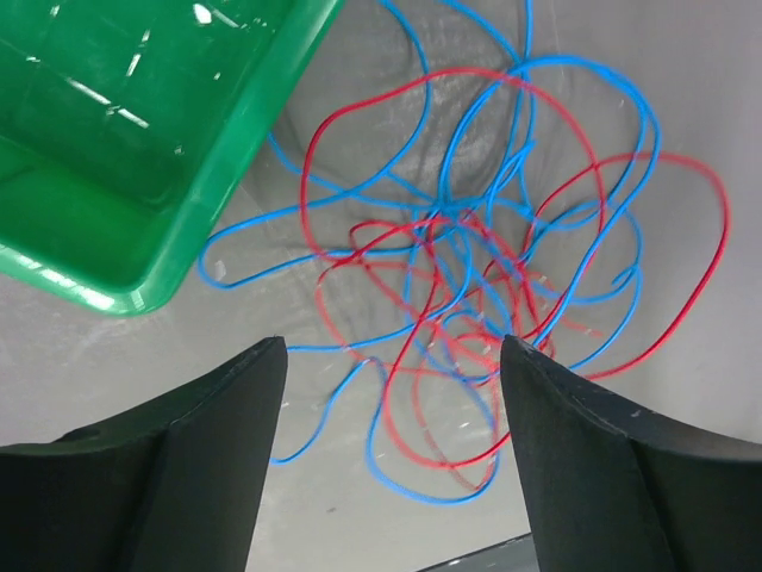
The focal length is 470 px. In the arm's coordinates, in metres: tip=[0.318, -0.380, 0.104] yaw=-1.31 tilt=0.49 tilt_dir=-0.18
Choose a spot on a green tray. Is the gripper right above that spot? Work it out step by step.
Green tray: at (141, 106)
Where the gripper would land: (353, 256)
Gap right in the picture ≈ -0.080 m
Gap up in the picture ≈ 0.070 m
Picture right, in the arm's axes = (cos(yaw), sin(yaw)) = (cos(-1.31), sin(-1.31)) = (0.258, -0.966)
Picture up, in the arm's axes = (-sin(yaw), cos(yaw)) = (0.966, 0.258)
Move = gap right * picture right + gap up * picture up = -0.080 * (0.258, -0.966) + 0.070 * (0.966, 0.258) = (0.047, 0.095) m
New position = tip + move = (0.318, -0.380) + (0.047, 0.095) = (0.365, -0.285) m
Length of the move = sqrt(0.047^2 + 0.095^2) = 0.106 m
Lined up (within 0.02 m)? 0.106 >= 0.02, so no
